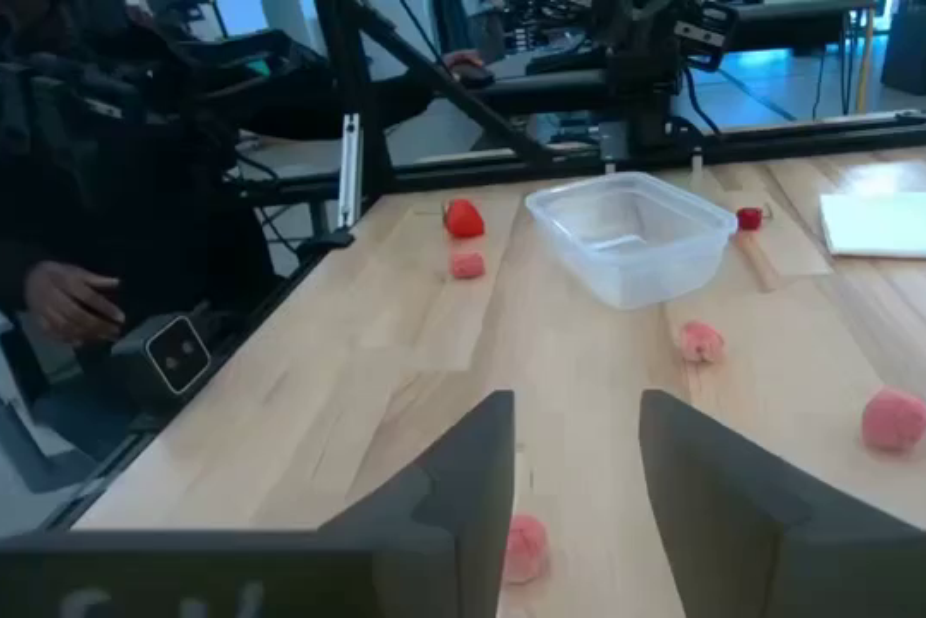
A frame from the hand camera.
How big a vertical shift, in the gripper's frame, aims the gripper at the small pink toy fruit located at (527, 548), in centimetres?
12.6 down
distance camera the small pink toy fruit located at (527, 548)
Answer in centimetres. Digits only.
24.2
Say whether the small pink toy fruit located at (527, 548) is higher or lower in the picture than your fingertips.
lower
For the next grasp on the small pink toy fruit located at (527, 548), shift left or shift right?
left
